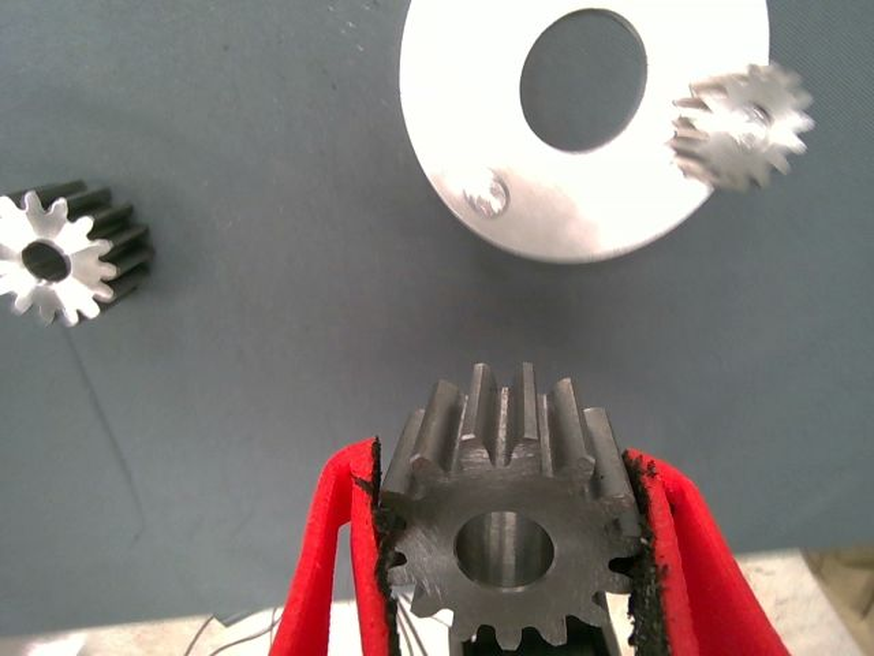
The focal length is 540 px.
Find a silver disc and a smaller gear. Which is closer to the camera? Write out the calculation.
Silver disc: pixel (546, 207), depth ~ 21.7 cm
Smaller gear: pixel (742, 126), depth ~ 17.9 cm
Depths: 17.9 < 21.7
Closer to the camera: smaller gear
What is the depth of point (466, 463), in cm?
7.8
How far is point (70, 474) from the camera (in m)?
0.270
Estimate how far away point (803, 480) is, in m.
0.297
